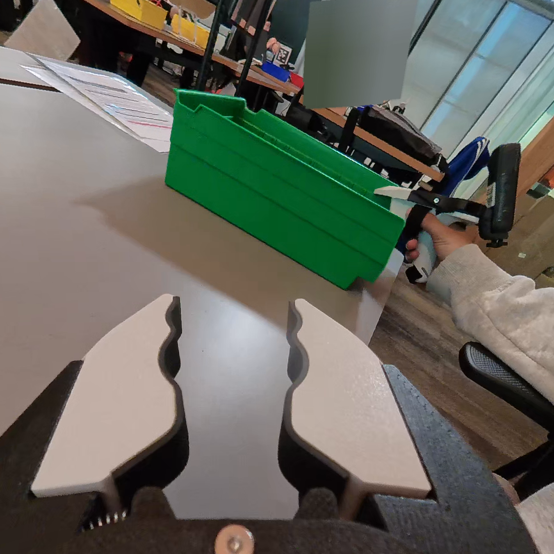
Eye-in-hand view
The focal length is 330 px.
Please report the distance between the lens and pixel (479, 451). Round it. Estimated at 153 cm.
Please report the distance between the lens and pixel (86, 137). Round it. Estimated at 43 cm.
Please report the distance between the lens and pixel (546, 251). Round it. Estimated at 391 cm.
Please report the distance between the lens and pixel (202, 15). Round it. Estimated at 245 cm.
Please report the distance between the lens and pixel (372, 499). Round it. Estimated at 6 cm.
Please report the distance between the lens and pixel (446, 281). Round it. Estimated at 50 cm.
